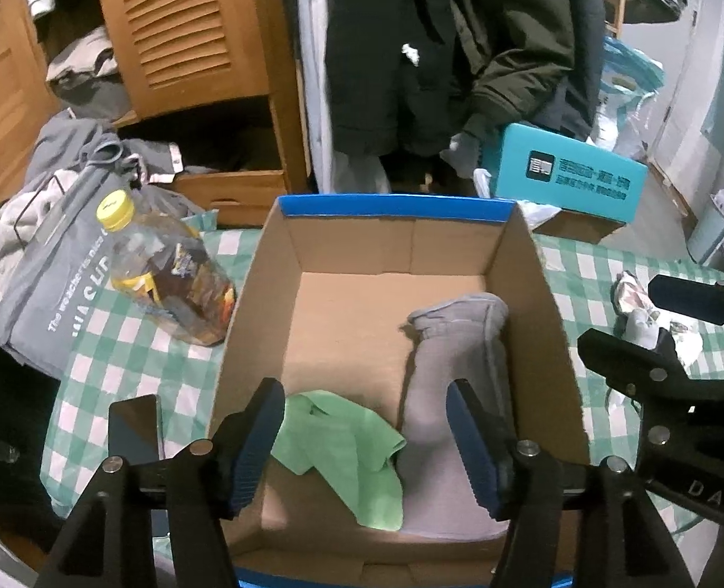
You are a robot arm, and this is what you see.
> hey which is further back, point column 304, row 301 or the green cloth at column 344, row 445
point column 304, row 301
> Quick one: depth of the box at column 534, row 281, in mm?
233 millimeters
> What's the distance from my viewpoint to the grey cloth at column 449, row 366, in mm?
243 millimeters
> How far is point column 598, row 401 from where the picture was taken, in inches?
10.5 inches
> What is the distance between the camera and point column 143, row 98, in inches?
21.3 inches
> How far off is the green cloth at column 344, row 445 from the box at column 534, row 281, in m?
0.204 meters
